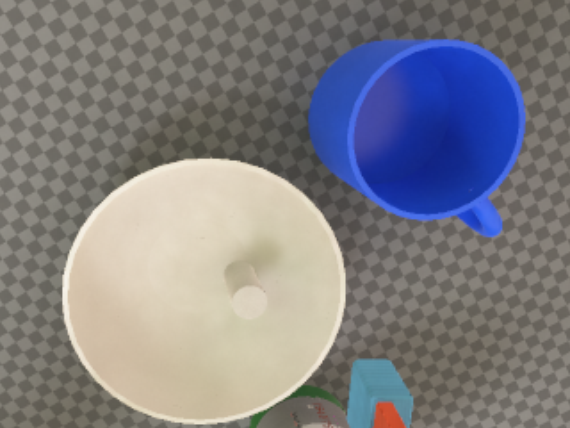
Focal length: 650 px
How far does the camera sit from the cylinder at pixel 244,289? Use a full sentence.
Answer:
Seen from the camera, the cylinder at pixel 244,289 lies at a depth of 366 millimeters.
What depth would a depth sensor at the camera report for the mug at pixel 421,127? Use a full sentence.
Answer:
In camera coordinates, the mug at pixel 421,127 has a depth of 411 millimeters.
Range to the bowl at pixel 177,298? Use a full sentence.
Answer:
Seen from the camera, the bowl at pixel 177,298 lies at a depth of 407 millimeters.
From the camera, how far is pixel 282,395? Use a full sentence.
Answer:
From the look of it, pixel 282,395 is 378 millimeters from the camera.
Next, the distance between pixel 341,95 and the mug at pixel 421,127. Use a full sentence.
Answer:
The segment joining pixel 341,95 and the mug at pixel 421,127 has a length of 84 millimeters.
